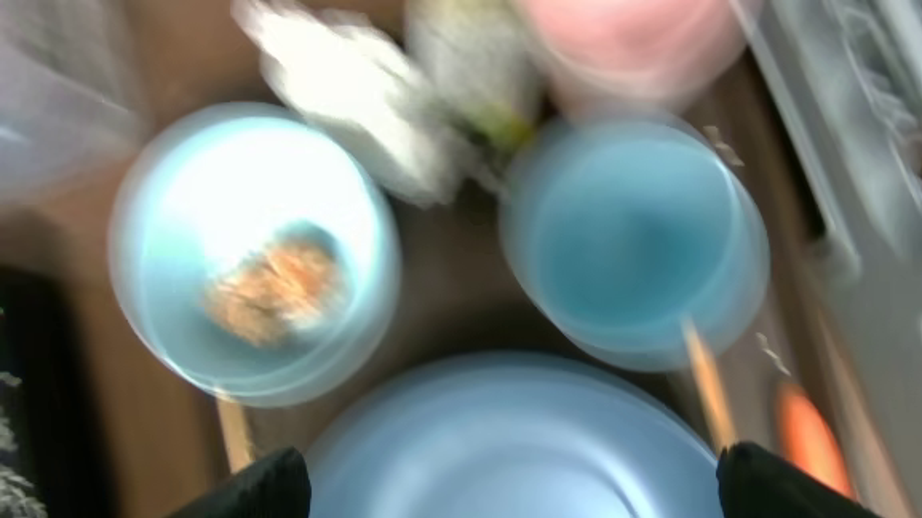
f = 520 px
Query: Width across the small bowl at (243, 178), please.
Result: 12.0 centimetres
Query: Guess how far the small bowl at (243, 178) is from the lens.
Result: 23.4 centimetres
